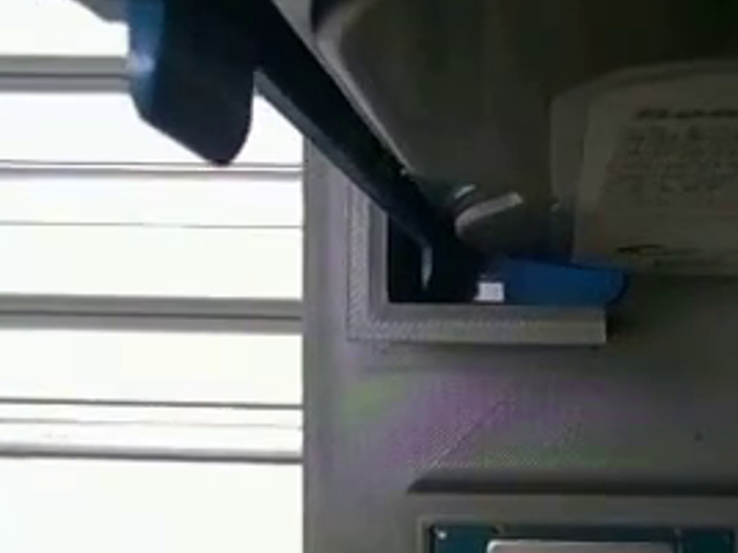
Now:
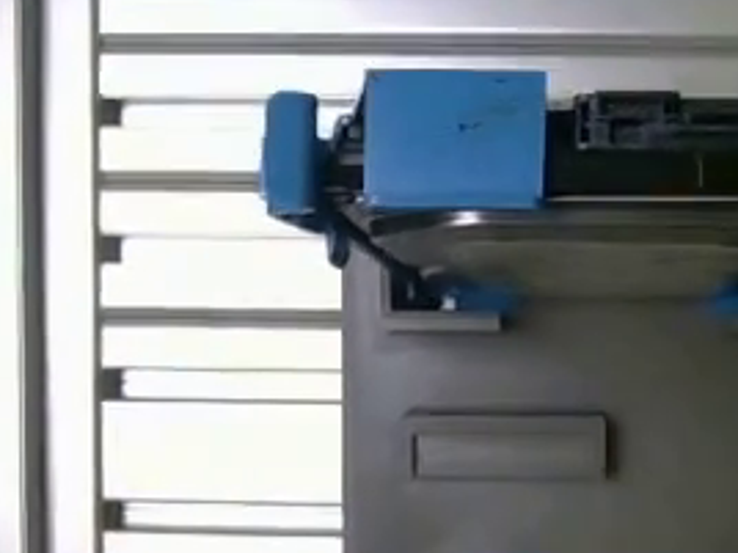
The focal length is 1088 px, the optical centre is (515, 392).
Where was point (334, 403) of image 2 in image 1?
[289, 462]
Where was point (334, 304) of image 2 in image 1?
[289, 294]
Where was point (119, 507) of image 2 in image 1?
out of view
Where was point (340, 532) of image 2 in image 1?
out of view
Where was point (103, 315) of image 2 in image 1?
out of view
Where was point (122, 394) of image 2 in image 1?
out of view
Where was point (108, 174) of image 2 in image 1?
out of view
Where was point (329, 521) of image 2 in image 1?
out of view
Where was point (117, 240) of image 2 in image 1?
out of view
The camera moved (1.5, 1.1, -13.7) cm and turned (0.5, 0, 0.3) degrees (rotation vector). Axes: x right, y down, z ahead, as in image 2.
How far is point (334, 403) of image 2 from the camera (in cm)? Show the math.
Match in image 1: (289, 462)
Lens distortion: small
Without the rotation = (289, 462) rotated by (-0.5, 0, -0.3) degrees = (289, 473)
Disparity in y = 473 − 403 = 70 px
Pixels from centre = 473 − 392 = 81 px
Depth = (focal length × move down − pixels from centre × move ahead) / disparity = (1088 × 1.1 − 81 × (-13.7)) / 70 = (1196.8 − (-1109.7)) / 70 = 2306.5 / 70 = 33.0 cm
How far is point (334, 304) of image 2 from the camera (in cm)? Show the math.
Match in image 1: (289, 294)
Lens distortion: small
Without the rotation = (289, 294) rotated by (-0.5, 0, -0.3) degrees = (289, 305)
Disparity in x = 289 − 334 = -45 px
Pixels from centre = 289 − 515 = -226 px
Depth = (focal length × move right − pixels from centre × move ahead) / disparity = (1088 × 1.5 − (-226) × (-13.7)) / (-45) = (1632 − 3096.2) / (-45) = -1464.2 / (-45) = 32.5 cm
